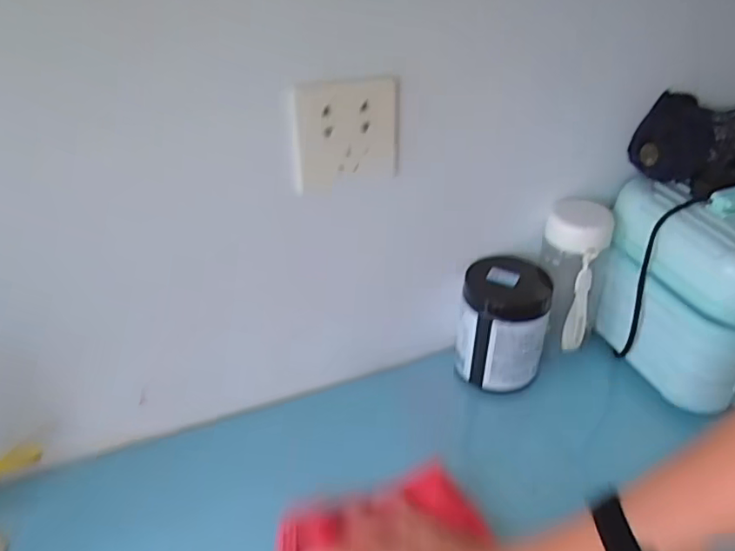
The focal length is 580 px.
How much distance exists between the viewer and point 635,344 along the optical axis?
0.579 metres

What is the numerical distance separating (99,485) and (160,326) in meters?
0.164

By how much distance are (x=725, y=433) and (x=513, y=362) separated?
245 millimetres

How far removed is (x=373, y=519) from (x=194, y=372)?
228 millimetres

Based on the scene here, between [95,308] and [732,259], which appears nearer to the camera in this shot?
[732,259]

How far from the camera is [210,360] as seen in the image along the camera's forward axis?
590 mm

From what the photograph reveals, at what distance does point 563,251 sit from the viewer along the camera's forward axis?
1.881ft

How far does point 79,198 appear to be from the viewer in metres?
0.488

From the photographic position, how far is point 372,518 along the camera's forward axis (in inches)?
19.22

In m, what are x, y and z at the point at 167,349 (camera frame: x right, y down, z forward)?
(-0.187, 0.070, 0.575)

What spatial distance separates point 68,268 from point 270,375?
210 mm

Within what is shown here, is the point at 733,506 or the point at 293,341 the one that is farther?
the point at 293,341

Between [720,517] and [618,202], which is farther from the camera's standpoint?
[618,202]

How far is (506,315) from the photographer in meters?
0.549

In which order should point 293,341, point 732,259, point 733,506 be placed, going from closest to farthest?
1. point 733,506
2. point 732,259
3. point 293,341

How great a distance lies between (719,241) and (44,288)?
0.584 meters

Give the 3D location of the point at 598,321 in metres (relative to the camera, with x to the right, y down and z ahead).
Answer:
(0.264, 0.053, 0.640)

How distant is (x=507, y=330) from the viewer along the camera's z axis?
0.550m

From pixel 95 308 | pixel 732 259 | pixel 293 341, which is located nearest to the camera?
pixel 732 259

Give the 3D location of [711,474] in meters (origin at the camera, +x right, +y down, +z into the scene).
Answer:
(0.213, 0.123, 0.344)

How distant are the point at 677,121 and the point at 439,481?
1.303 ft

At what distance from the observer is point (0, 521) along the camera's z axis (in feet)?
1.804

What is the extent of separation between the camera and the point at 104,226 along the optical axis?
507 millimetres
